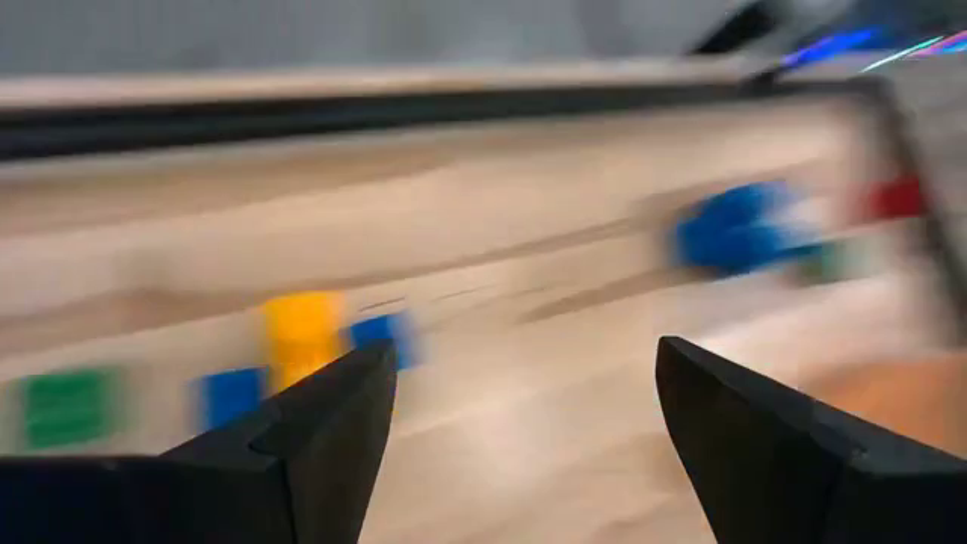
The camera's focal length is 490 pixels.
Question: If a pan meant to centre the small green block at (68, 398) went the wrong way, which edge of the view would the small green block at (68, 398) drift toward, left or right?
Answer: left

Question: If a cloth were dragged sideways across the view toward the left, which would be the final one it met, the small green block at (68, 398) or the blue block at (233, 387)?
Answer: the small green block

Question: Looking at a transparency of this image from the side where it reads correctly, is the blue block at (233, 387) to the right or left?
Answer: left

